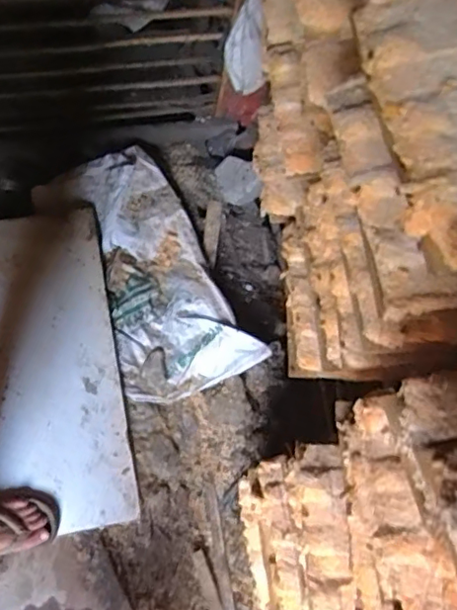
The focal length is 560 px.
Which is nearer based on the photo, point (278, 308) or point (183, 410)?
point (183, 410)

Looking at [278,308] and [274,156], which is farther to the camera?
[278,308]

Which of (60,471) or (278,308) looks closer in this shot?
(60,471)

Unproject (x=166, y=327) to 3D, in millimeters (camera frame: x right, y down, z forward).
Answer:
(-165, 56, 1412)

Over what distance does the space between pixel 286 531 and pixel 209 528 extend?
16.90 inches

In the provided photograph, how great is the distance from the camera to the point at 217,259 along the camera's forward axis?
1575 millimetres

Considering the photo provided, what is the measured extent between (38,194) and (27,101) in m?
0.288

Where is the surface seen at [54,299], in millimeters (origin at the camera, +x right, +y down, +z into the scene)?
(-441, -15, 1354)

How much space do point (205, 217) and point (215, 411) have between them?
56.2 centimetres

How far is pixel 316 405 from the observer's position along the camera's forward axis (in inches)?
54.99

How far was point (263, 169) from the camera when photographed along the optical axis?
89.2cm

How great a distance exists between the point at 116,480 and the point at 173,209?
0.729 metres

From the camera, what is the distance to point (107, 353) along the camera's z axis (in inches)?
52.52

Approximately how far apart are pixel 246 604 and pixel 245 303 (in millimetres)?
711

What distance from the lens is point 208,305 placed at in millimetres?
1434

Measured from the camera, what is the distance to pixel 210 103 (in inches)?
62.43

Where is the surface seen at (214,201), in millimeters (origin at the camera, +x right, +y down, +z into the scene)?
(-48, -306, 1627)

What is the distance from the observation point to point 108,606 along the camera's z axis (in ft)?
3.917

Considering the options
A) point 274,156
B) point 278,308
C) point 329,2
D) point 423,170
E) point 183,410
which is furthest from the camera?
point 278,308

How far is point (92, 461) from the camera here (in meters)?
1.265

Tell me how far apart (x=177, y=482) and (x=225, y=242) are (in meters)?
0.659

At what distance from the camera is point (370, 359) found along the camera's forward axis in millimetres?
604

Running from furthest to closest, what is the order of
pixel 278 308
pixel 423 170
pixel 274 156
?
pixel 278 308 > pixel 274 156 > pixel 423 170
